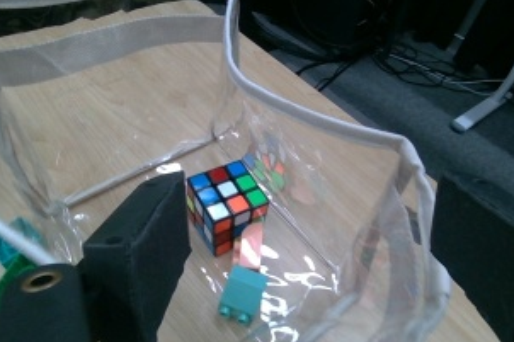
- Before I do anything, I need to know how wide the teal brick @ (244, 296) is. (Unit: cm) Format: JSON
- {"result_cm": 3.2}
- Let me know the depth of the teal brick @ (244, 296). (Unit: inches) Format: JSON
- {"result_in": 11.9}
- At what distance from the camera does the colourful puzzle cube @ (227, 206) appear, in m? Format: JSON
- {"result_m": 0.321}
